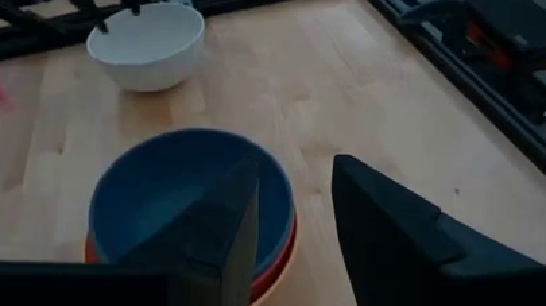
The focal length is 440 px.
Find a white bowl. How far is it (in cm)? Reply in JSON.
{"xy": [148, 49], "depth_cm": 61.6}
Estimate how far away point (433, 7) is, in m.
0.61
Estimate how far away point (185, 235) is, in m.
0.07
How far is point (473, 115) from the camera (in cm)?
49.7
